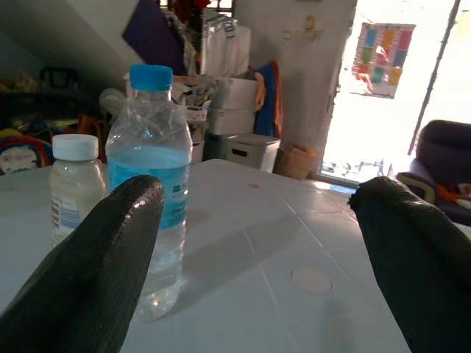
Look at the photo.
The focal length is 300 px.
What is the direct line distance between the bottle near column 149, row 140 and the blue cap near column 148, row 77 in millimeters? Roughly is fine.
About 44 mm apart.
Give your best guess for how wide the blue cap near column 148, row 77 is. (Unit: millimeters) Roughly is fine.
About 18 mm across.
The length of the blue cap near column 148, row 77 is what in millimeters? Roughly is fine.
I make the blue cap near column 148, row 77 about 31 mm.
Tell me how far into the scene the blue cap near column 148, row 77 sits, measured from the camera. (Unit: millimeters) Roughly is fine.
I'd say 213 mm.
